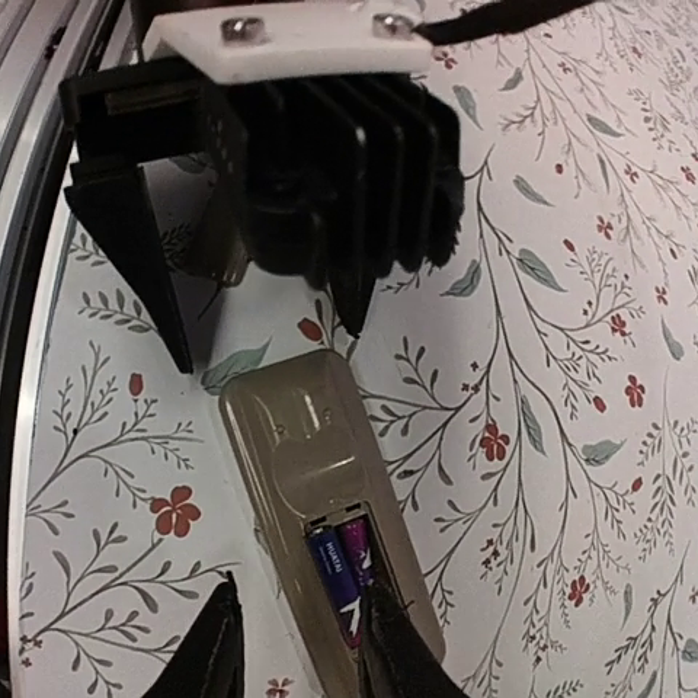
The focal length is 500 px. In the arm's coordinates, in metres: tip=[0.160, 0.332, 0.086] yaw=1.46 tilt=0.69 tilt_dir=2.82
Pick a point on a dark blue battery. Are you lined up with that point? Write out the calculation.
Dark blue battery: at (325, 544)
Spot straight below the gripper: (265, 548)
Error right in the image ≈ 0.019 m
Error up in the image ≈ 0.002 m
Image right, in the arm's axes = (cos(yaw), sin(yaw)) = (cos(1.46), sin(1.46)) = (0.111, 0.994)
Image up, in the arm's axes = (-sin(yaw), cos(yaw)) = (-0.994, 0.111)
Move = error right × image right + error up × image up = 0.019 × (0.111, 0.994) + 0.002 × (-0.994, 0.111) = (0.000, 0.019) m
Goal = tip + move = (0.160, 0.332) + (0.000, 0.019) = (0.160, 0.351) m
Length of the move = √(0.000² + 0.019²) = 0.019 m
Lined up (within 0.02 m)? 0.019 < 0.02, so yes
